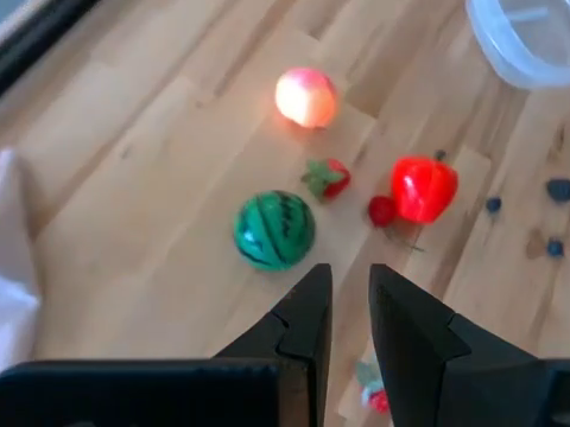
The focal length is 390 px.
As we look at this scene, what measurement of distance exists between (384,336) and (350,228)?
0.827ft

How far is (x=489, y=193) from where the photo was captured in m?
0.361

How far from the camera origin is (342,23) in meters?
0.393

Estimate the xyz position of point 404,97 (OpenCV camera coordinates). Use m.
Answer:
(0.121, -0.117, 0.378)

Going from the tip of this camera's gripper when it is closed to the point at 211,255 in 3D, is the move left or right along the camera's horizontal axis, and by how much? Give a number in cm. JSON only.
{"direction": "left", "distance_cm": 7.9}

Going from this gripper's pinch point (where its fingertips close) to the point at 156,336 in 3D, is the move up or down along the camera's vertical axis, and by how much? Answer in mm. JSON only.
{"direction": "down", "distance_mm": 73}

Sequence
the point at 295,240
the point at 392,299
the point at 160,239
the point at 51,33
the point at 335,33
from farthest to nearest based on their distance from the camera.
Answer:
1. the point at 335,33
2. the point at 51,33
3. the point at 160,239
4. the point at 295,240
5. the point at 392,299

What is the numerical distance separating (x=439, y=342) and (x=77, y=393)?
0.168ft

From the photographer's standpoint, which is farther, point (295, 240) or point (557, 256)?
point (557, 256)

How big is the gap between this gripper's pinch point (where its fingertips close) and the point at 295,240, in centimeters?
16.8

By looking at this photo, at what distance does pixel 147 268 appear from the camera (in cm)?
31.1

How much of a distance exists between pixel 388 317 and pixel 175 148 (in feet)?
0.957

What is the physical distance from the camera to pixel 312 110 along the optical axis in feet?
1.074

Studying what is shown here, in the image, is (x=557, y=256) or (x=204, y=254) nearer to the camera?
(x=204, y=254)

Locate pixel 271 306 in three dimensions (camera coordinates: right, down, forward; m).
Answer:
(-0.010, 0.075, 0.313)

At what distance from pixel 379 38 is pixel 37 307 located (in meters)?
0.385

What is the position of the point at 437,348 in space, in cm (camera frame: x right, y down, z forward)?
(2.5, 2.2, 6.0)

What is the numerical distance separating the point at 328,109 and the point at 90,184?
0.204 metres

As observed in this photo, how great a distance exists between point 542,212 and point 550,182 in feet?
0.110

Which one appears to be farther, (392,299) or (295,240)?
(295,240)

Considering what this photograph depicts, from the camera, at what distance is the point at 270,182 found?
0.340 m

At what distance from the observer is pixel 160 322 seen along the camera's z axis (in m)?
0.302

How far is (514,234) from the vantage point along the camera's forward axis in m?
0.352

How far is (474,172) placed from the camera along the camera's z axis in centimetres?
36.5

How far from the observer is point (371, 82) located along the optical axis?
1.242ft

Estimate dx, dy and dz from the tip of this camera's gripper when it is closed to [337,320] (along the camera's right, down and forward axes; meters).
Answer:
(0.023, 0.069, 0.207)

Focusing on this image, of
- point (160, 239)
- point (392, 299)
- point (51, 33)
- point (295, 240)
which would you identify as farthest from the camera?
point (51, 33)
